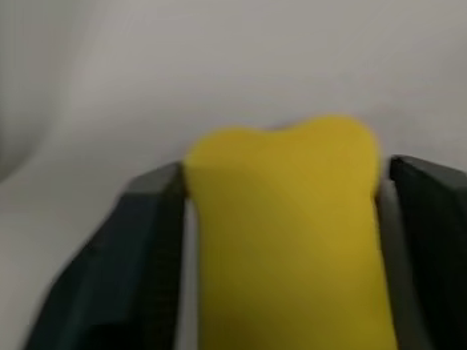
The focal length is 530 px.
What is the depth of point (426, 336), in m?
0.087
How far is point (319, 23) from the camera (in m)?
0.130
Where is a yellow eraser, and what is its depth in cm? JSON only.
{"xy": [286, 266], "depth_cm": 8.8}
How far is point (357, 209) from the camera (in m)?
0.093
